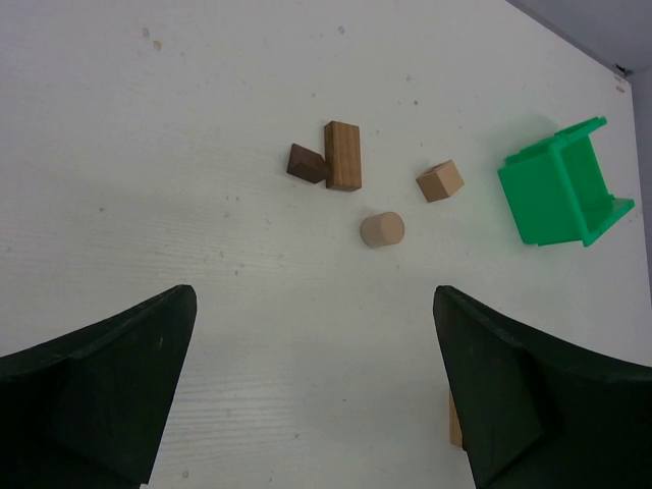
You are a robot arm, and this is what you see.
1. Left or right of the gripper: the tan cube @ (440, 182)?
right
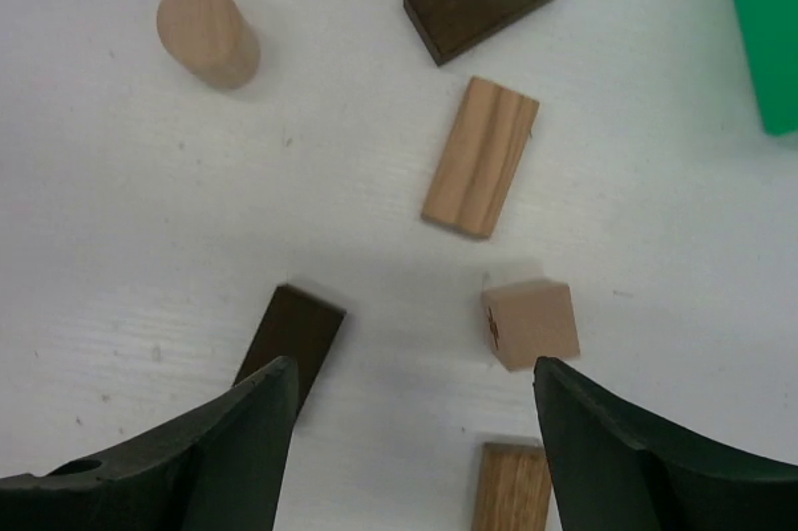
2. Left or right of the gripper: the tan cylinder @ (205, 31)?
left
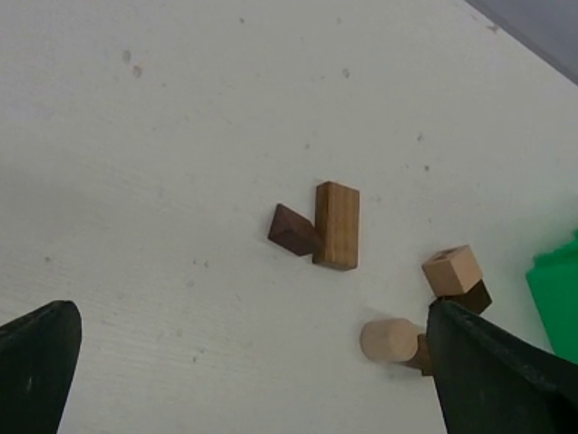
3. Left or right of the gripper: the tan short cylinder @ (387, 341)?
right
